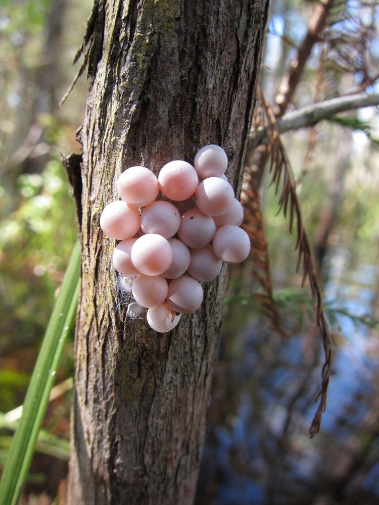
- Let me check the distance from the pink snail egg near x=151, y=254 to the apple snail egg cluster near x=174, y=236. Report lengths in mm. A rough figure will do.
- approximately 6 millimetres
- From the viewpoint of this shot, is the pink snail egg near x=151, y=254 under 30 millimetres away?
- no
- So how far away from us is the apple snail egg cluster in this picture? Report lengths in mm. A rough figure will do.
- approximately 48 millimetres
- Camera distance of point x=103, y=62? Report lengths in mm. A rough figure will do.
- approximately 50 millimetres
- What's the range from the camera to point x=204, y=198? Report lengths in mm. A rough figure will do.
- approximately 46 millimetres
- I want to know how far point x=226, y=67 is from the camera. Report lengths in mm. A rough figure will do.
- approximately 49 millimetres
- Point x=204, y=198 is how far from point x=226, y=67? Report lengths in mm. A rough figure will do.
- approximately 16 millimetres
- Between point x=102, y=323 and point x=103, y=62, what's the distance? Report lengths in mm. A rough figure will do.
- approximately 32 millimetres
